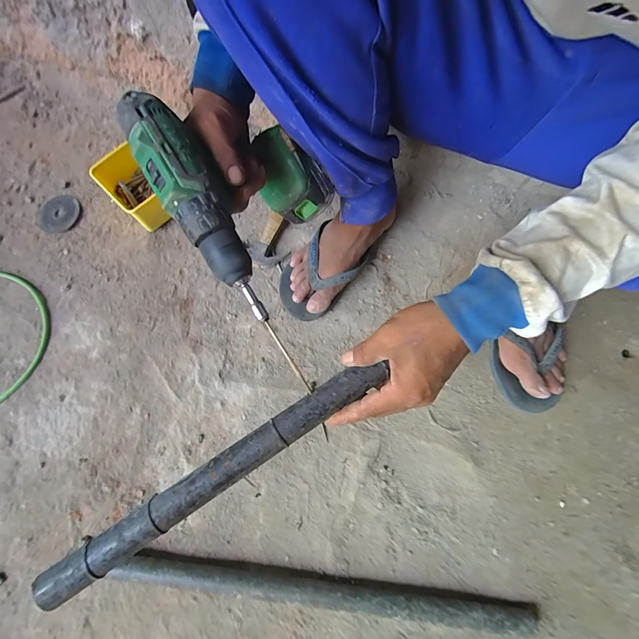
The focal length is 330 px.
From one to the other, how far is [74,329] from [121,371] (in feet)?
0.360

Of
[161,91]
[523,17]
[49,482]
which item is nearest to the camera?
[523,17]

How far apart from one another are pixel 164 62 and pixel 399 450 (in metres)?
0.752

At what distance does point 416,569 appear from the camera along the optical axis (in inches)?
18.78

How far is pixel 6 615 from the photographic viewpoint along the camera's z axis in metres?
0.477

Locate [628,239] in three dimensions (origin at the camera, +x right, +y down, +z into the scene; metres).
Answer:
(0.216, -0.056, 0.232)

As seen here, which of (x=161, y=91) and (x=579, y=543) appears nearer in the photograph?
(x=579, y=543)

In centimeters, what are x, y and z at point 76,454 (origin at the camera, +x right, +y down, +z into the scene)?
(-37.9, 21.0, 51.7)

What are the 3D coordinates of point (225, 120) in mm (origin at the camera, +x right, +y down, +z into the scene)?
(-96, -203, 337)

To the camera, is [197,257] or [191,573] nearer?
[191,573]

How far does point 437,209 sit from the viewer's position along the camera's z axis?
23.36 inches

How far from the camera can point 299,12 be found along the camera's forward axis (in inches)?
8.53

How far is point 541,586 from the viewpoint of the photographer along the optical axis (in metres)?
0.458

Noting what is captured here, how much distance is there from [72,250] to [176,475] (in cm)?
42.7

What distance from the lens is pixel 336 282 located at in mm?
511

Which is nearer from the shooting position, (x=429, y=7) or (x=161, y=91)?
(x=429, y=7)

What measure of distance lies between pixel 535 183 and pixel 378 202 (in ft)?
0.980

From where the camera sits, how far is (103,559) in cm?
26.9

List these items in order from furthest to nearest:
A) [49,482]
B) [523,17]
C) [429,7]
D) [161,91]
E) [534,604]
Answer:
[161,91] > [49,482] > [534,604] > [523,17] > [429,7]

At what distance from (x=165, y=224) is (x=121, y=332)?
0.204 metres

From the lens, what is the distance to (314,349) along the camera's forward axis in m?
0.547

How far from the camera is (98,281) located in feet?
1.871

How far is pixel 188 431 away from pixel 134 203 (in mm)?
390
